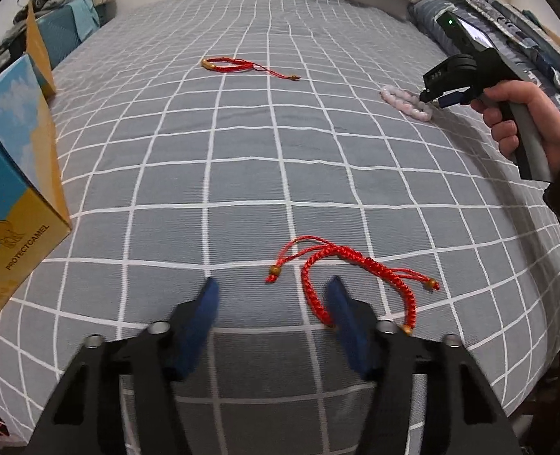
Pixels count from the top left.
What's the depth to the spot at pixel (83, 330)? Answer in a sentence.
=> The spot at pixel (83, 330) sits about 8.6 centimeters away.
Please give distance of the spot at pixel (211, 229) from the spot at pixel (212, 243). Answer in a sentence.
=> I'd say 0.9 centimeters.
What's the camera's distance to the spot at pixel (434, 309)? Answer in a sentence.
=> I'd say 11.8 centimeters.
Camera-to-spot at pixel (272, 241) range? Tell me briefly.
=> Close to 13.0 centimeters.
From this vantage point, how far off is the spot at pixel (133, 151)? Answer in a sentence.
=> It's roughly 15.4 centimeters from the lens.
Need the closer of the spot at pixel (286, 114) and the spot at pixel (211, 229) to the camera. Tell me briefly.
=> Going with the spot at pixel (211, 229).
